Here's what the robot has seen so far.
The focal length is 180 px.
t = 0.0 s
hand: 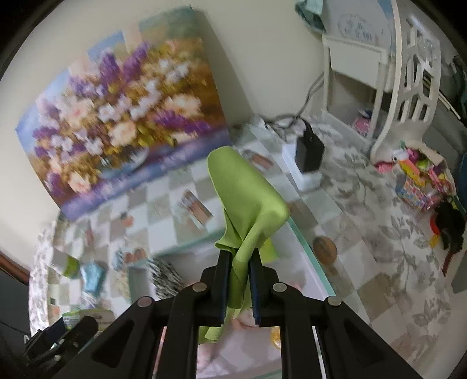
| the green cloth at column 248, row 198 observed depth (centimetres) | 12.8 |
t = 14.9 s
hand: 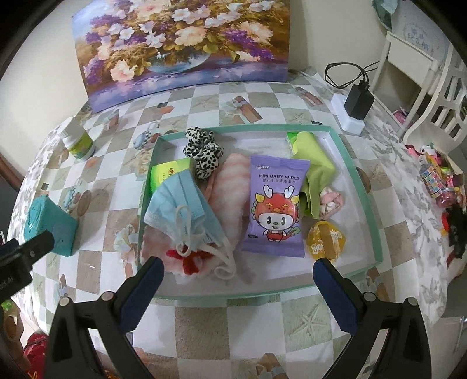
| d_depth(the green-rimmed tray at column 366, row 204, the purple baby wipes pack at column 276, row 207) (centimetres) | 3.7 |
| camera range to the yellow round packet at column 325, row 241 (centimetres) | 19.1 |
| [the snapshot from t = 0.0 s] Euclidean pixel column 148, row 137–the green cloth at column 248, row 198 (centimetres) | 36.4 |
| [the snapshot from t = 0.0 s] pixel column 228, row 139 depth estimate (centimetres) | 43.3 |
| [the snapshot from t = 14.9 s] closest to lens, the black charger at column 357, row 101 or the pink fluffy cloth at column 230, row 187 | pink fluffy cloth |
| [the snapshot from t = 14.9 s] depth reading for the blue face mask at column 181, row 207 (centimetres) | 14.7 |
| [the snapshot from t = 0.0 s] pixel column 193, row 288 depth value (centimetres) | 7.2 |
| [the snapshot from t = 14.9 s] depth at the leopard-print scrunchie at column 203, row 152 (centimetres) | 21.6 |
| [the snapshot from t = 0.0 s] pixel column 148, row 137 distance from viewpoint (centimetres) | 37.1 |
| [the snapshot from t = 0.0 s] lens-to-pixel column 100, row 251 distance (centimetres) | 33.4 |
